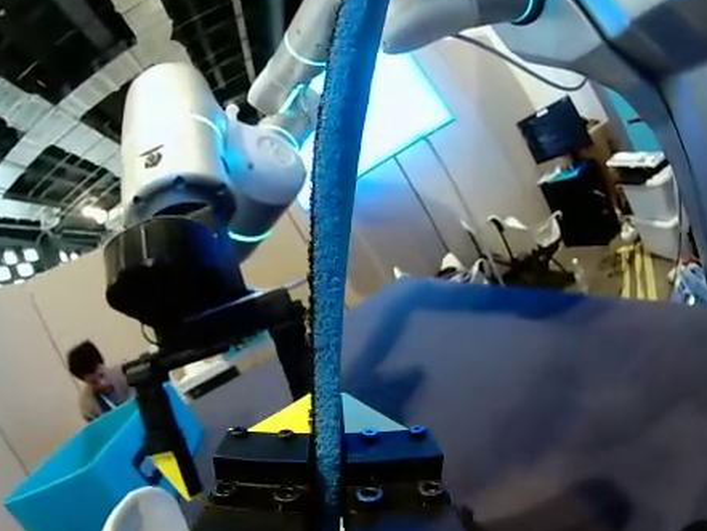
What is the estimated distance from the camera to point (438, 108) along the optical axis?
1608 mm

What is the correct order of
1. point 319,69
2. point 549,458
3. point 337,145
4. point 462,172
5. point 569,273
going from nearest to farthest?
point 337,145 < point 549,458 < point 319,69 < point 569,273 < point 462,172

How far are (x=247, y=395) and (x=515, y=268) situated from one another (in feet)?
6.22

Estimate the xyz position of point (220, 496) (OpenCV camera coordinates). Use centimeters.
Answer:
(-3.0, 5.3, 6.0)

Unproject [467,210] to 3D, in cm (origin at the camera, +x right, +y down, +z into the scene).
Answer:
(78.3, -37.1, 221.8)

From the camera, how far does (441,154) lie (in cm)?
218.2

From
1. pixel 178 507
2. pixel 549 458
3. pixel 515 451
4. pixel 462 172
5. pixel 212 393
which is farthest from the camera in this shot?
pixel 462 172

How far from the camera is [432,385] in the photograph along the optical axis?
0.40 metres

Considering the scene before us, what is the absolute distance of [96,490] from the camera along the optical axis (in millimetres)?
258

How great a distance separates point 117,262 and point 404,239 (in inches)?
84.48

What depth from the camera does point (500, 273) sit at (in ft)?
6.86

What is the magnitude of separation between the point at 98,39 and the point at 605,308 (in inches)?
195.84

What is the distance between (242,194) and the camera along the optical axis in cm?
31.8

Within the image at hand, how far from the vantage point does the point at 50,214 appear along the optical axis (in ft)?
15.68

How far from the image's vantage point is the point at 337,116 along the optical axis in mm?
61

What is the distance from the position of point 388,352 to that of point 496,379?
0.26 meters

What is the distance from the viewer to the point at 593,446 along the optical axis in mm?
180

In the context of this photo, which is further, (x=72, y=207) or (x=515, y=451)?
(x=72, y=207)

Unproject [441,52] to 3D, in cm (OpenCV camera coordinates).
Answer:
(70.3, -162.4, 216.9)

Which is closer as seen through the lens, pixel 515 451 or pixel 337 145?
pixel 337 145

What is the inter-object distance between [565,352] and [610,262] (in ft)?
6.60

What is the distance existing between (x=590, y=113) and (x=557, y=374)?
296.9 cm

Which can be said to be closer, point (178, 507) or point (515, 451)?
point (178, 507)
